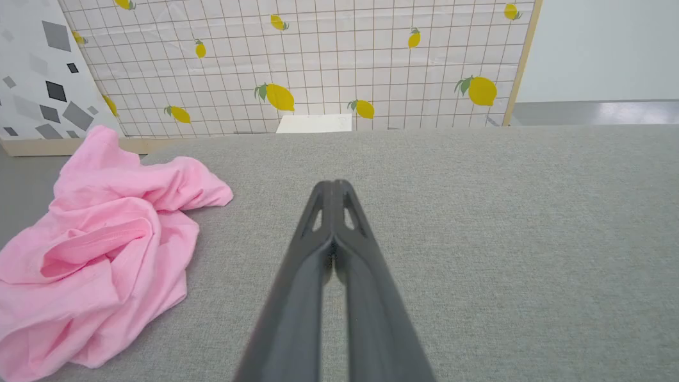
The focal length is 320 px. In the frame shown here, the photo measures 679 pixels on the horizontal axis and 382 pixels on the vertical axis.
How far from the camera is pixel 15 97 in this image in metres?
0.907

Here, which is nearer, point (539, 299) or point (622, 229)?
point (539, 299)

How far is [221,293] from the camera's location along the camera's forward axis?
248 millimetres

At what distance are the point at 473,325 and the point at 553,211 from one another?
0.487 feet

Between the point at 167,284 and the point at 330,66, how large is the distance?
75.0 centimetres

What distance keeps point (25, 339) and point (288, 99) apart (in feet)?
2.678

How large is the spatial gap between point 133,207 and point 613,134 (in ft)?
1.835

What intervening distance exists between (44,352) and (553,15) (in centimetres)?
125.8

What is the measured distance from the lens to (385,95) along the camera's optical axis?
2.951ft

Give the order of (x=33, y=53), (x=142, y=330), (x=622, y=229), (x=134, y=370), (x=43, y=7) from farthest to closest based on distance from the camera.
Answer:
(x=33, y=53), (x=43, y=7), (x=622, y=229), (x=142, y=330), (x=134, y=370)

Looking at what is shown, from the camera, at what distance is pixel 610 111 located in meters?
1.090

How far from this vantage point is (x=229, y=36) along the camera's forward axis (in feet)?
2.603

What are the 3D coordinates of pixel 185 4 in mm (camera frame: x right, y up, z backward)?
(-397, 479, -740)

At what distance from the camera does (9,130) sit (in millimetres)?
997

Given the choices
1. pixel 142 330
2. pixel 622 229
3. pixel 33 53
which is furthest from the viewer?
pixel 33 53

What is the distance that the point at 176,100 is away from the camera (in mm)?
920

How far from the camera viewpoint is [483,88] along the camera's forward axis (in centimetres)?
87.5

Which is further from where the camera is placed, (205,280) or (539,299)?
(205,280)

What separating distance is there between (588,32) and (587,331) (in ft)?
3.578

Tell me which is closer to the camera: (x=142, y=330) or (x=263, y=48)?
(x=142, y=330)

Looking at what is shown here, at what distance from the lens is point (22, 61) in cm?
82.8

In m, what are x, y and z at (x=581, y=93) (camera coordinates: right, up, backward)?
(0.816, 0.330, -1.060)

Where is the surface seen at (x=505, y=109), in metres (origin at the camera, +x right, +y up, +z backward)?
(0.478, 0.238, -0.914)
